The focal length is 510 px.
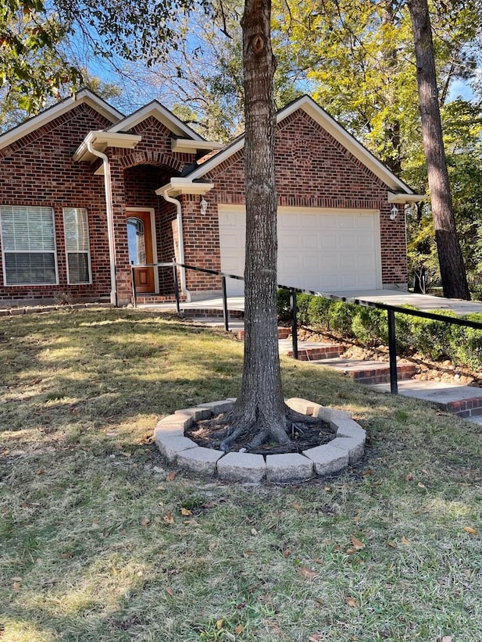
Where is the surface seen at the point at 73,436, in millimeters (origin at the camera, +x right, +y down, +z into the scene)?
(-1361, 938, 4198)

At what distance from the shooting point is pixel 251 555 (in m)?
2.59

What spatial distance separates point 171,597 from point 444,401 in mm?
4161

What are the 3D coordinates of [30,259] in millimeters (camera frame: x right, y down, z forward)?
(-4931, -1440, 12103)

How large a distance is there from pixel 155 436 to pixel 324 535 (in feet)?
5.46

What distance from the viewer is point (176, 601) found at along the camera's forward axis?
2259 mm

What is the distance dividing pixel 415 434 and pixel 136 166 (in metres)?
11.3

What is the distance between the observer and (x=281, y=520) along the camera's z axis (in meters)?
2.91

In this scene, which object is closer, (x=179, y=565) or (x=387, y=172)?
(x=179, y=565)

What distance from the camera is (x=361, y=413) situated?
15.8ft

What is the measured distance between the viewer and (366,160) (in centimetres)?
1409

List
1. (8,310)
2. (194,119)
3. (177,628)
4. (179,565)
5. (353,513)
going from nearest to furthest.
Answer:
(177,628) < (179,565) < (353,513) < (8,310) < (194,119)

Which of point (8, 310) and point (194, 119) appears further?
point (194, 119)

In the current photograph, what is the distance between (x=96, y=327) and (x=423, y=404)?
510 centimetres

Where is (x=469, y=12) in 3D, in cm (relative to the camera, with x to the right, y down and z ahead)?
(316, -426, 707)

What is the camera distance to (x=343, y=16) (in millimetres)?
13413

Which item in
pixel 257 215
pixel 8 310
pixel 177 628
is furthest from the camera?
pixel 8 310

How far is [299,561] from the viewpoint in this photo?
8.36 ft

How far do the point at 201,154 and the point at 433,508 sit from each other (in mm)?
11486

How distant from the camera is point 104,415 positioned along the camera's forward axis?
4.68 m

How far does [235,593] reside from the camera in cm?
231

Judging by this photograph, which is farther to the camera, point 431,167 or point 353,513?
point 431,167

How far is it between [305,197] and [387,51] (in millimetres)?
9074
